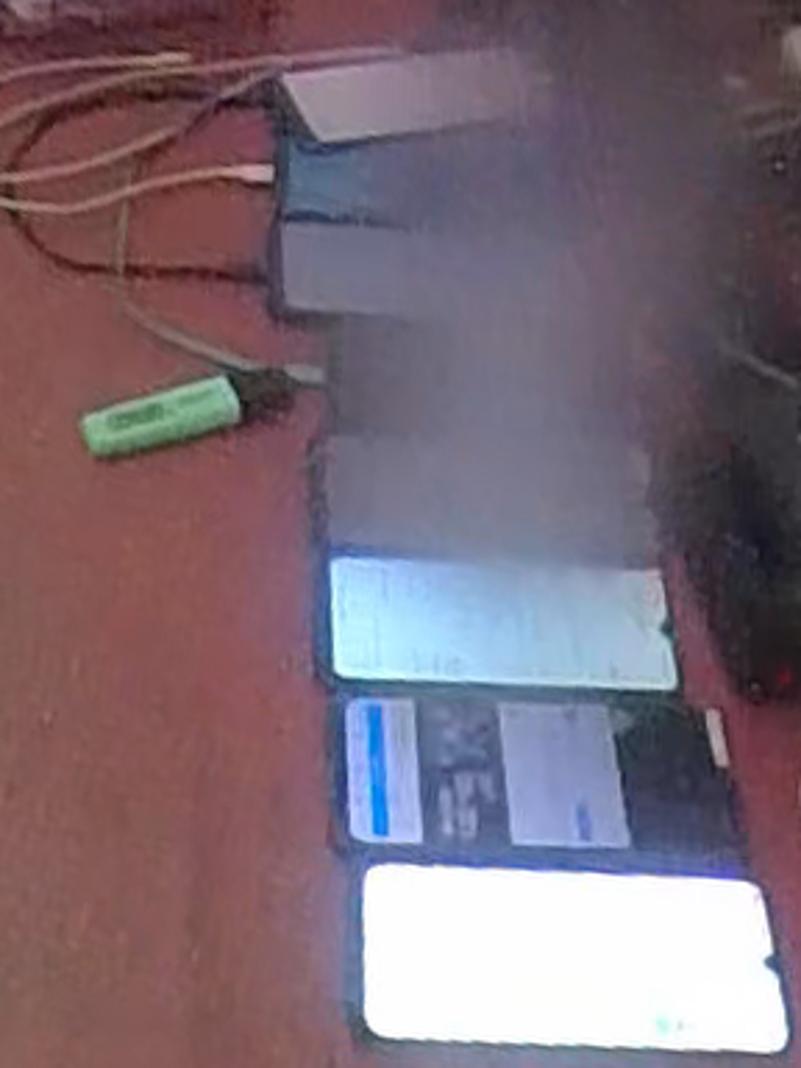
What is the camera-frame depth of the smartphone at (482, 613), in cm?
77.9
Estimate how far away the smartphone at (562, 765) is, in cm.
73.2
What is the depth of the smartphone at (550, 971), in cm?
68.9
